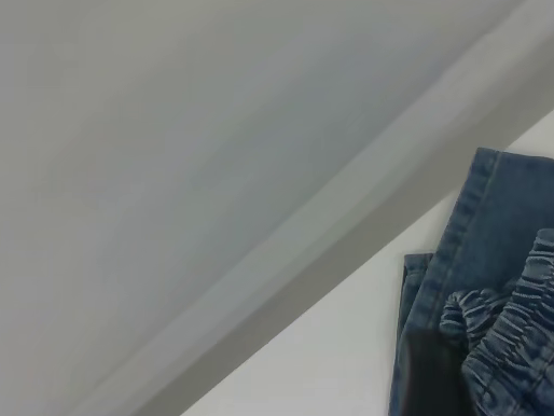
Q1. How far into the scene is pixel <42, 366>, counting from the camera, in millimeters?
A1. 581

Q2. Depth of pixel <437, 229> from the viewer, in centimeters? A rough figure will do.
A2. 53

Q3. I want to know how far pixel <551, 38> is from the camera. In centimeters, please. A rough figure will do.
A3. 55

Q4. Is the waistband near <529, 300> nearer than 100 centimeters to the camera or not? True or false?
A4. true

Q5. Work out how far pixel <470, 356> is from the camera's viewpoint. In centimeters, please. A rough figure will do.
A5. 48

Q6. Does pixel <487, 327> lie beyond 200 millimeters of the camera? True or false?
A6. true

